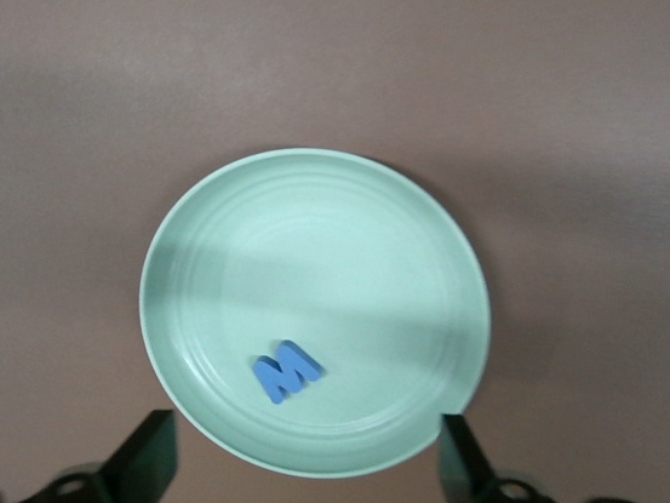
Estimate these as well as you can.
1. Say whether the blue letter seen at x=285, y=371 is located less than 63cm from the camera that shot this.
yes
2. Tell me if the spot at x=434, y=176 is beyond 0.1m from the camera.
yes
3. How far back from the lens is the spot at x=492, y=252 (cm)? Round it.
27cm
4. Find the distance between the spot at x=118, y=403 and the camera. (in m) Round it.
0.33m
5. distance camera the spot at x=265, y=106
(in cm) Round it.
26cm
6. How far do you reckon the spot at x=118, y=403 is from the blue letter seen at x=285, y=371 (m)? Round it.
0.13m
